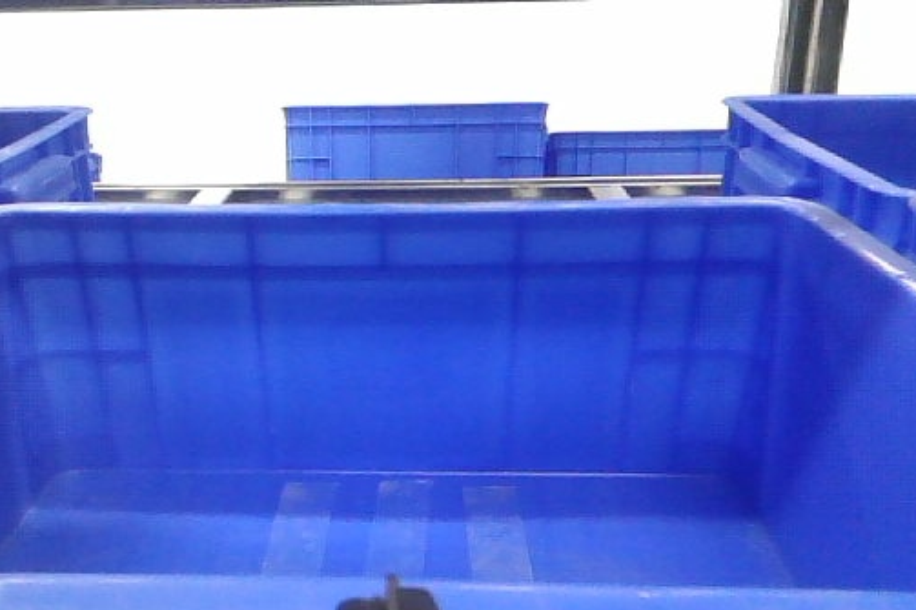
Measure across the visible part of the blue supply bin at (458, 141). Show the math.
True size ~ 41.1 cm
Edges: (289, 143), (545, 140)
Apparent size = sqrt((545 - 289)**2 + (143 - 140)**2) = 256 px
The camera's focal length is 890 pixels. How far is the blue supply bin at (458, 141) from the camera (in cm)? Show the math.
Distance = focal length * true size / apparent size = 890 * 41.1 / 256 = 142.9 cm
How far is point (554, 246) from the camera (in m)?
0.46
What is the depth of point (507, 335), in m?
0.48
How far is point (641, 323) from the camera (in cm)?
47.5
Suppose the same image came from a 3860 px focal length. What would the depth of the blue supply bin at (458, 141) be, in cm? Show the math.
Distance = focal length * true size / apparent size = 3860 * 41.1 / 256 = 619.7 cm
